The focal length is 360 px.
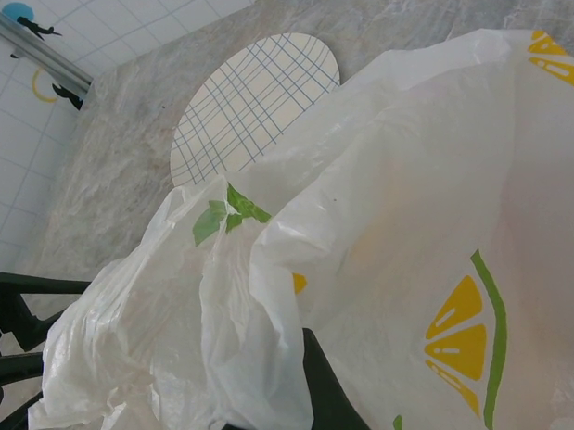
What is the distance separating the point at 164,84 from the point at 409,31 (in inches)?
16.37

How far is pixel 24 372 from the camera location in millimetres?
197

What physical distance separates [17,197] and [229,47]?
1.759 feet

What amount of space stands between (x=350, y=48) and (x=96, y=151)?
19.40 inches

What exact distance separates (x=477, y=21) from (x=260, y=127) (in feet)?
0.809

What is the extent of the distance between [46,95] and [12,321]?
2.256 feet

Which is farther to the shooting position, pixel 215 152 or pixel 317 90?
pixel 215 152

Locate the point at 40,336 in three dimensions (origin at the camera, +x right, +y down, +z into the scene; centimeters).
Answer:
(-19.9, 9.8, 28.9)

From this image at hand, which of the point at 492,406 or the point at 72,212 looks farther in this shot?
the point at 72,212

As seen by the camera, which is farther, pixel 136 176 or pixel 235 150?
pixel 136 176

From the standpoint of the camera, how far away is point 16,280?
0.273 metres

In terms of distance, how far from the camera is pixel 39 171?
762 millimetres

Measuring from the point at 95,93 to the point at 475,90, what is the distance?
805 millimetres

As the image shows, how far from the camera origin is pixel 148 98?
631mm

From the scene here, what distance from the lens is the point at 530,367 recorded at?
21.4 centimetres

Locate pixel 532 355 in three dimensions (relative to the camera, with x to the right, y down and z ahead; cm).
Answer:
(14.8, 8.4, 21.5)

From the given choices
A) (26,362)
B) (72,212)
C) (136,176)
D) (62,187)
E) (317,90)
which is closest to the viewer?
(26,362)

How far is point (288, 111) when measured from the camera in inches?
16.59

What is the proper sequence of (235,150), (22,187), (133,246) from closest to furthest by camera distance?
(235,150) < (133,246) < (22,187)

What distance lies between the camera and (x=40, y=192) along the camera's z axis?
761mm

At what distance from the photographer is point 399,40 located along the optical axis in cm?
38.2

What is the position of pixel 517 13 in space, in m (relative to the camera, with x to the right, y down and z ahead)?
(0.206, -0.180, 0.321)

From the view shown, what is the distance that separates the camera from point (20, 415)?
0.202 m
